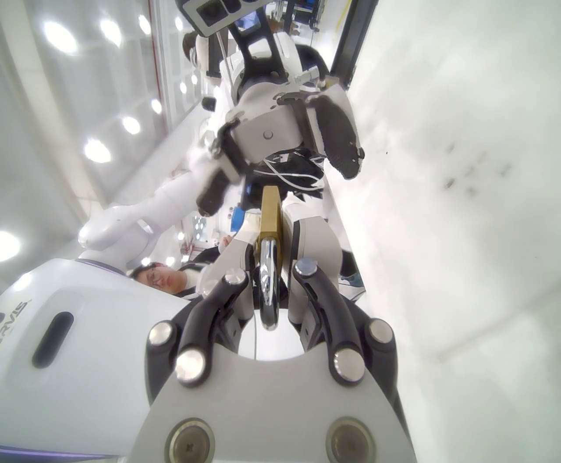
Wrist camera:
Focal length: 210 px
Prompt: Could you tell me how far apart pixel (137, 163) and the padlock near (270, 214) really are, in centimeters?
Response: 502.4 cm.

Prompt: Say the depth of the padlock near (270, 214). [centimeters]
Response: 11.2 cm.

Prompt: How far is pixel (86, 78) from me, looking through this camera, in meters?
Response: 2.830 m.

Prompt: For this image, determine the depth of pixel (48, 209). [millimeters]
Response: 2641 mm.

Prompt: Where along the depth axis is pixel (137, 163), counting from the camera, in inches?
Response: 161.6 in.

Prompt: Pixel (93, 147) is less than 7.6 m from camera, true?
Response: Yes.

